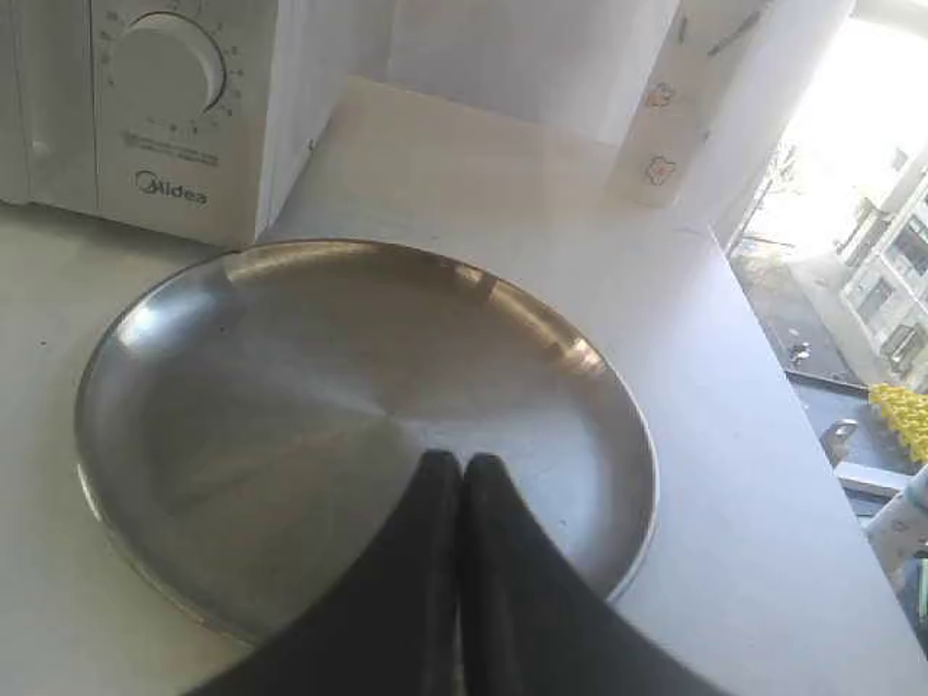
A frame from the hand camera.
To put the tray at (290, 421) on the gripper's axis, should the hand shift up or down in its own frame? down
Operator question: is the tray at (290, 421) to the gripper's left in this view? yes
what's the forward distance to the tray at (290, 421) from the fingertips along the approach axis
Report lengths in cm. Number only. 20.0
